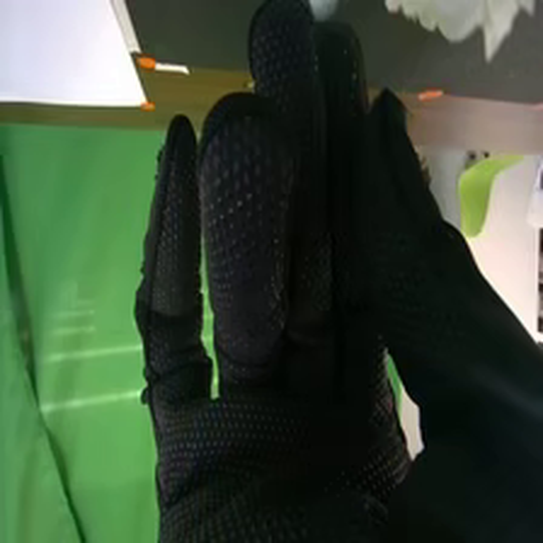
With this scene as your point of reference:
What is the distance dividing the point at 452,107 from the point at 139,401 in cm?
120.0

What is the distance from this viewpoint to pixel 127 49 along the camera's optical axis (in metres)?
0.191

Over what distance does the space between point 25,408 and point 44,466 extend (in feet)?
0.474

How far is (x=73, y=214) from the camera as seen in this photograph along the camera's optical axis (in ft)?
3.423

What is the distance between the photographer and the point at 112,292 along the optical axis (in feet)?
3.573

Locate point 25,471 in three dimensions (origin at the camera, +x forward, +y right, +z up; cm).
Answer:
(102.1, -93.4, -42.6)

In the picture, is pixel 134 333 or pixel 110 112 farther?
pixel 134 333

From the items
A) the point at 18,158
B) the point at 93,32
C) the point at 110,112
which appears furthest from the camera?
the point at 18,158

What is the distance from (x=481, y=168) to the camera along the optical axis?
2.567 m

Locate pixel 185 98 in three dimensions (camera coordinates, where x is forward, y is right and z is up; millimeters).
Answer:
(260, -84, 92)

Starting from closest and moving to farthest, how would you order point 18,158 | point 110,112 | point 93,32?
point 93,32 < point 110,112 < point 18,158

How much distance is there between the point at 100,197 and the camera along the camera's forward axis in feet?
3.501

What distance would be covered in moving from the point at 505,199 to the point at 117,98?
3299 mm

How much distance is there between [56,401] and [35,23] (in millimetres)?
1175

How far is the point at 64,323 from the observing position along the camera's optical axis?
41.14 inches

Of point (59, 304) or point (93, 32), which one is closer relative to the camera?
point (93, 32)

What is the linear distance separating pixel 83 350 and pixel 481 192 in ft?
10.455

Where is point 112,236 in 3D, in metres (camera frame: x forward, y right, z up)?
(1.083, -0.643, 0.075)

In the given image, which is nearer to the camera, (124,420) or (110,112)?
(110,112)

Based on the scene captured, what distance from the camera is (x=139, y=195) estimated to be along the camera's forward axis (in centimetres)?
110.5

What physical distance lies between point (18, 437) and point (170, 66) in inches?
49.60

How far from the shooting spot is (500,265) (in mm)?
2632

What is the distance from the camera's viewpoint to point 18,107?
0.817 feet
